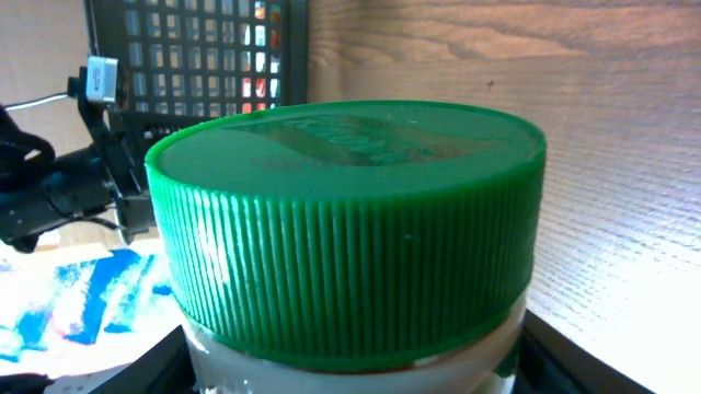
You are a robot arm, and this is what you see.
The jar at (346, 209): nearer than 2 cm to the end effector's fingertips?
No
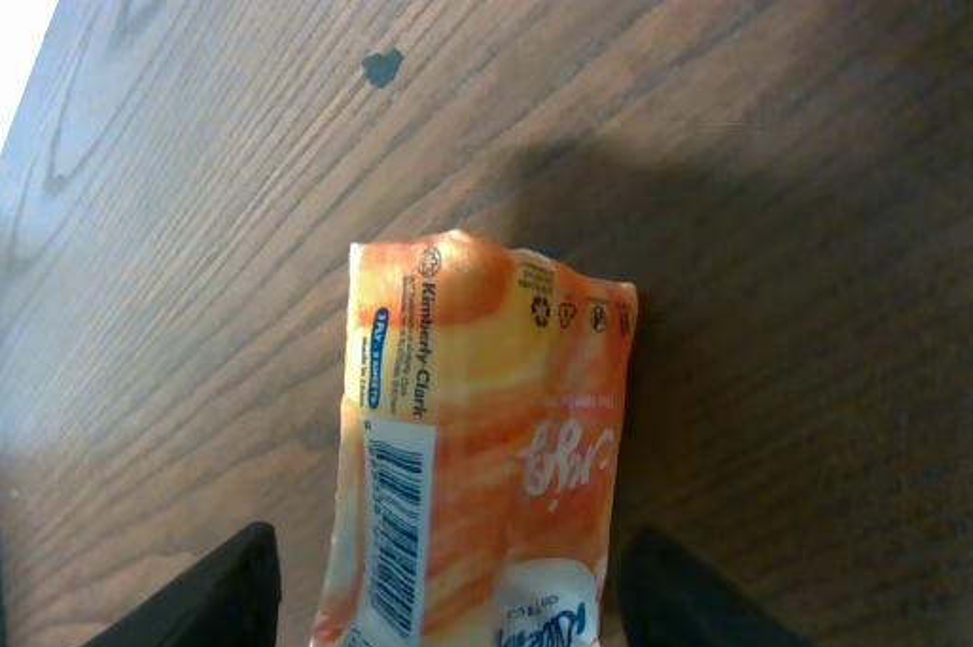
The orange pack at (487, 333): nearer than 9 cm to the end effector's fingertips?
Yes
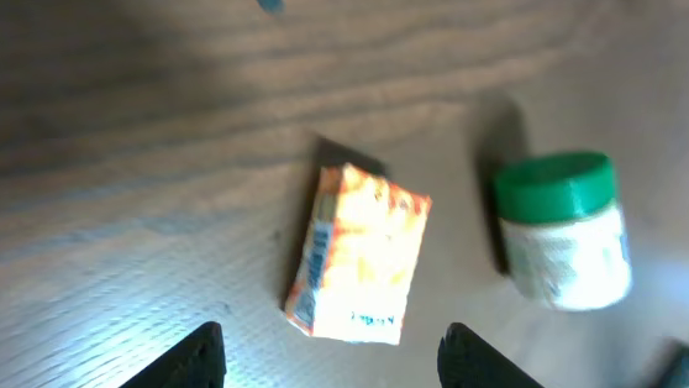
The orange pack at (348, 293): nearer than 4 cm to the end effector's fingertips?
No
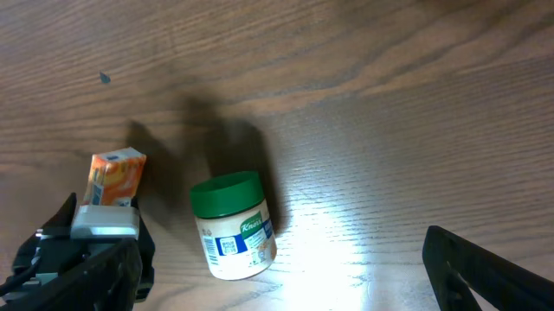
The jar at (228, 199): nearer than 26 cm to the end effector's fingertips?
Yes
